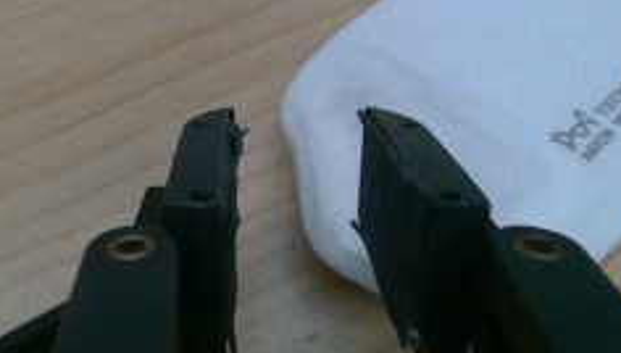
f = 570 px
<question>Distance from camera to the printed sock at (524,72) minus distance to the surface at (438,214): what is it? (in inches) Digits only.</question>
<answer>2.9</answer>
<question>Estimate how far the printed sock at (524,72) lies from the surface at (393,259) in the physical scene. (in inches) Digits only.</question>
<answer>3.4</answer>
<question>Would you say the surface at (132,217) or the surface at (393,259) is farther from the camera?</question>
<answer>surface at (132,217)</answer>
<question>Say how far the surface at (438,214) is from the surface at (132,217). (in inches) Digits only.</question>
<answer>3.1</answer>
